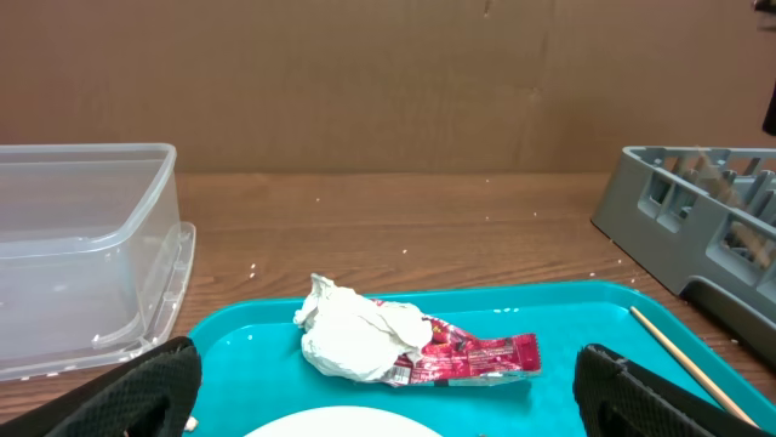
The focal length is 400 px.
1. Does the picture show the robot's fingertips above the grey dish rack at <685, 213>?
no
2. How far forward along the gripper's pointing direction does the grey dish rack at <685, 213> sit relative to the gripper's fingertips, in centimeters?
29.8 cm
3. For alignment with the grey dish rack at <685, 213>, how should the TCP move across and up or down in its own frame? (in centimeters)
right by 30.8 cm and down by 10.0 cm
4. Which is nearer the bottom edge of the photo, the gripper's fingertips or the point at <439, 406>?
the point at <439, 406>
